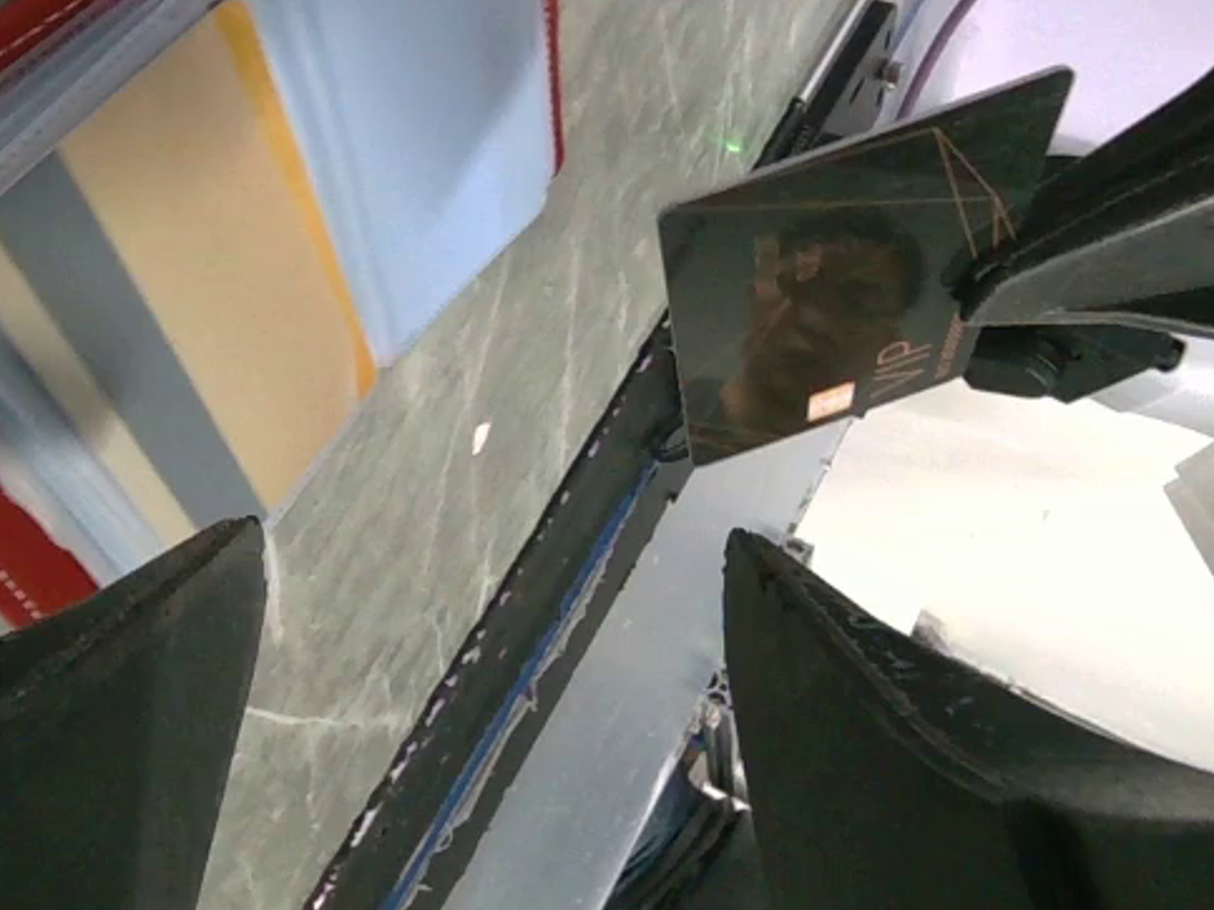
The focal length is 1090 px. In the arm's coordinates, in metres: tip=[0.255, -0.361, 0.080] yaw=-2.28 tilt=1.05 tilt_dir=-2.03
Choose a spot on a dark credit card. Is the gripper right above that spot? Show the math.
Dark credit card: pixel (823, 252)
Spot straight below the gripper: (193, 417)
Gap right in the image: about 0.050 m
Gap up in the image: about 0.030 m
Image right, in the arm's axes = (cos(yaw), sin(yaw)) = (cos(-2.28), sin(-2.28)) = (-0.651, -0.759)
Image up, in the arm's axes = (-sin(yaw), cos(yaw)) = (0.759, -0.651)
Move = gap right * image right + gap up * image up = 0.050 * (-0.651, -0.759) + 0.030 * (0.759, -0.651) = (-0.010, -0.057) m
Goal = tip + move = (0.255, -0.361) + (-0.010, -0.057) = (0.245, -0.418) m
Distance to move = sqrt((-0.010)^2 + (-0.057)^2) = 0.058 m
Lined up (within 0.02 m)? 0.058 >= 0.02, so no
